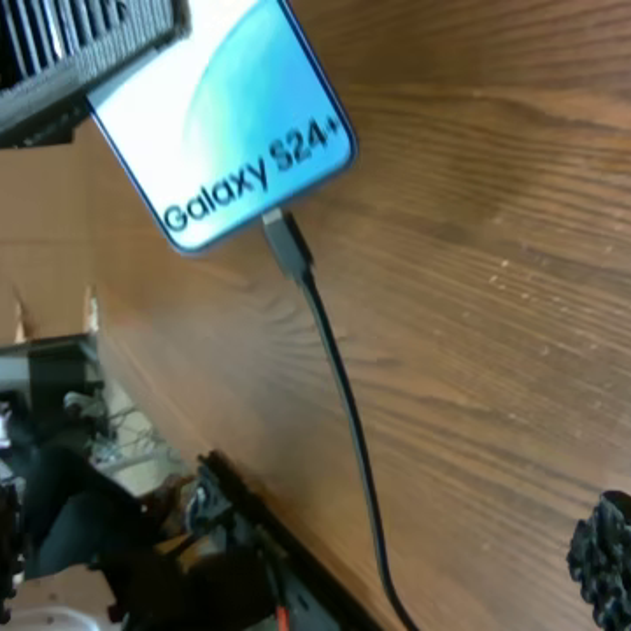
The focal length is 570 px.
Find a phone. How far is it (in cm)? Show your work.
Position in the image: (221, 120)
Opposite edges: (179, 41), (273, 207)
Size in pixels = √((273 - 179)² + (207 - 41)²) = 191 px
Real size ≈ 5.8 cm
Depth = focal length · real size / size in pixels = 570 · 5.8 / 191 = 17.3 cm
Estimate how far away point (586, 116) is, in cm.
25.0
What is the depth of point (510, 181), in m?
0.284
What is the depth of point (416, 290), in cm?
34.4
